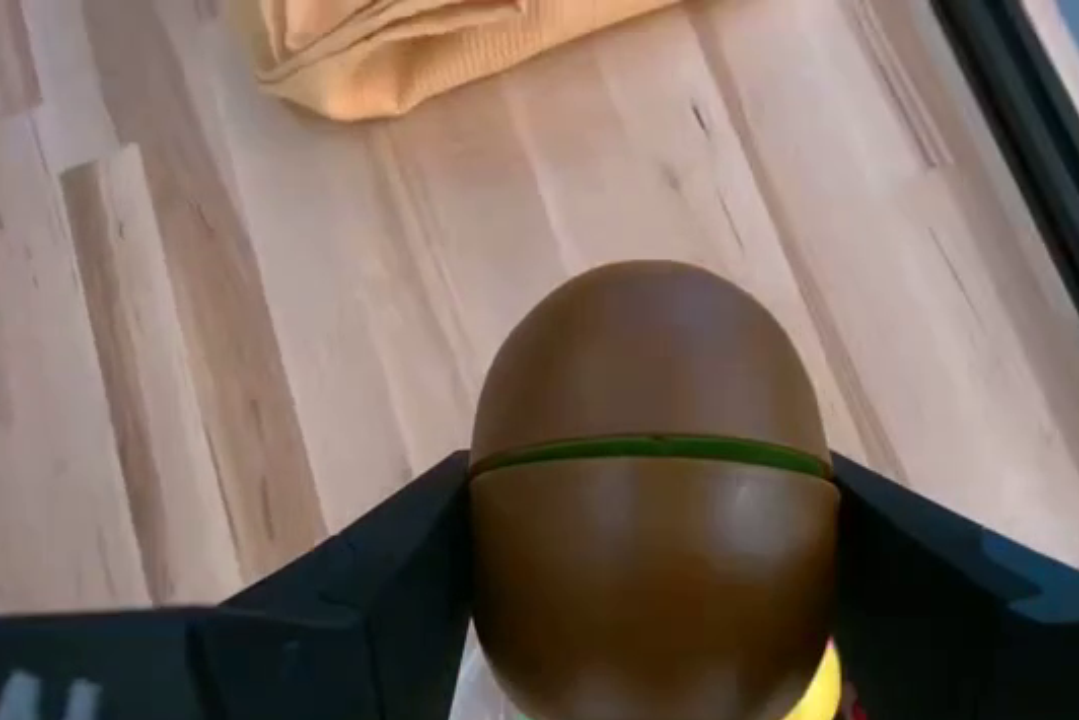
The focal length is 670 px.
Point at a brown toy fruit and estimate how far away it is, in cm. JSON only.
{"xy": [658, 499], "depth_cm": 7.5}
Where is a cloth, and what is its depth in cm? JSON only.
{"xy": [355, 57], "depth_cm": 27.5}
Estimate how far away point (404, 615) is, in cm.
7.3
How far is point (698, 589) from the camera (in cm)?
7.4
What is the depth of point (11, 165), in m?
0.330
